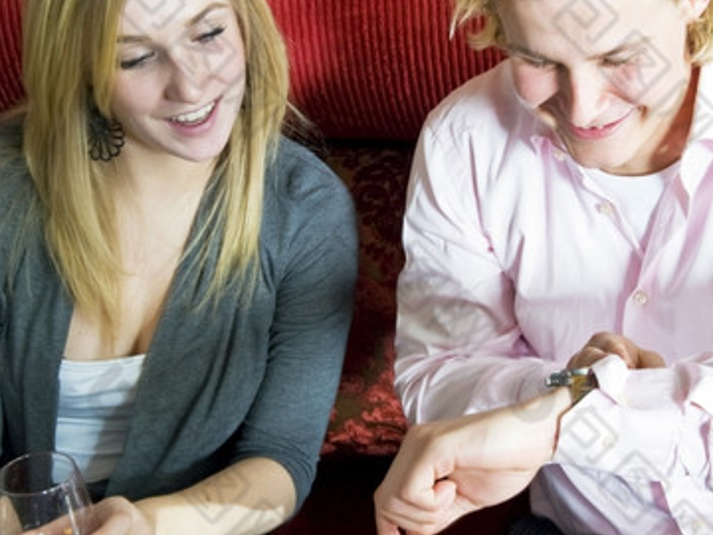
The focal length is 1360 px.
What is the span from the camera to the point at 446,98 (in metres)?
1.78

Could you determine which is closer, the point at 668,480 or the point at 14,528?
the point at 14,528

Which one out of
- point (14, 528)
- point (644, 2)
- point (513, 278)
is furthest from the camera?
point (513, 278)

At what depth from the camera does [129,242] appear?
1.82 m

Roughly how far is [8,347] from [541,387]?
73 centimetres

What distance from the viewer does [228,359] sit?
1.79 m

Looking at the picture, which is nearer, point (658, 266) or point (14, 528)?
point (14, 528)

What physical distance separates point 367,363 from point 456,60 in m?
0.49

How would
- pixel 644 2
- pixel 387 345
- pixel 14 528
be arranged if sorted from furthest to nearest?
pixel 387 345 → pixel 644 2 → pixel 14 528

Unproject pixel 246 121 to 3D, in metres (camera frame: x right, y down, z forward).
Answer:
(-0.14, -0.19, 1.77)

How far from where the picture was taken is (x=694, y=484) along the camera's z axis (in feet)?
5.18

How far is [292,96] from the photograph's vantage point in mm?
2021

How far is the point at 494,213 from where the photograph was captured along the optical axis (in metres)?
1.69

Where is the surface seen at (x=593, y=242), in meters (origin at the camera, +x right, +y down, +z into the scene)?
(0.29, -0.03, 1.66)

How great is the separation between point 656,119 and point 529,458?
50 cm

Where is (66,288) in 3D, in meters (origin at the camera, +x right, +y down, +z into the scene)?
(-0.38, 0.03, 1.77)

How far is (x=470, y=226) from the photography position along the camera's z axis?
171 cm

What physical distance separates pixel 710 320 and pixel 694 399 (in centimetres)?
22

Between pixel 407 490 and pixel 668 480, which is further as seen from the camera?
pixel 668 480

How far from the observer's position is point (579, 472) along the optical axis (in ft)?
5.45

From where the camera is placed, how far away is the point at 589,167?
1633 millimetres

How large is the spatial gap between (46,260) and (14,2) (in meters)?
0.45

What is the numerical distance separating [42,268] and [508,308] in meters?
0.61
